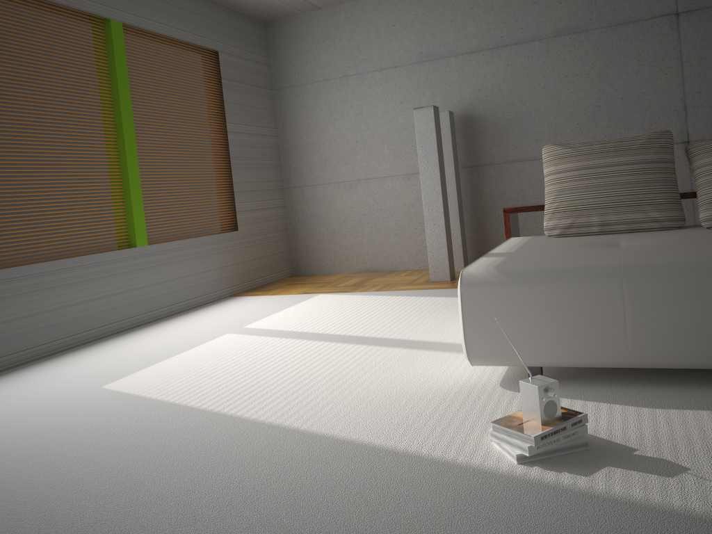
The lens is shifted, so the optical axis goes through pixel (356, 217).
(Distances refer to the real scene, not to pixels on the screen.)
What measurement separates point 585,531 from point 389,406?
3.76 ft

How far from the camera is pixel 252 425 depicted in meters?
2.55

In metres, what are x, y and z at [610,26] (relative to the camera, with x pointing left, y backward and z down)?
(-2.51, -6.06, -1.88)

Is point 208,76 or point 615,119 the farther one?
point 208,76

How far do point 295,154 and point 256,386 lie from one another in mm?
4718

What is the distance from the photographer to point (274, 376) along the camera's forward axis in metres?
3.25

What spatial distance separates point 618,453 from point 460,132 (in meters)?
5.05

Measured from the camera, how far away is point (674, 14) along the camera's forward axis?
5.84 meters

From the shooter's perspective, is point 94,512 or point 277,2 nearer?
point 94,512

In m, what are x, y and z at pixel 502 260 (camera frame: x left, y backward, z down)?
(-0.71, -2.99, 0.21)

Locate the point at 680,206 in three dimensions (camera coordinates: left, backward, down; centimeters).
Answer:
(-189, -358, -7)

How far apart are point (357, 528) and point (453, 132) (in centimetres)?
523

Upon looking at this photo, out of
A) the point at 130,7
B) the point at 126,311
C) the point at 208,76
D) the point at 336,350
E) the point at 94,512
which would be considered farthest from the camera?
the point at 208,76

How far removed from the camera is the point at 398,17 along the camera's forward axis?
271 inches

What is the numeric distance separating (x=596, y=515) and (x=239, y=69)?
6.16 m

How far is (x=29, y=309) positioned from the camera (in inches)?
167

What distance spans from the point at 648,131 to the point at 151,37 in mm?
4836

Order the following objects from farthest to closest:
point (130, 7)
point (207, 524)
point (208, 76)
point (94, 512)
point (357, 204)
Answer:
point (357, 204) > point (208, 76) > point (130, 7) > point (94, 512) > point (207, 524)

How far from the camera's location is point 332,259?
7.43 metres

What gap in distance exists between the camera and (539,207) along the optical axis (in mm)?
4132

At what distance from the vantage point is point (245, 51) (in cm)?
706

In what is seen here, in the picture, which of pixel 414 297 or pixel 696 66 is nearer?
pixel 414 297

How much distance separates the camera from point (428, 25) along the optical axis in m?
6.76
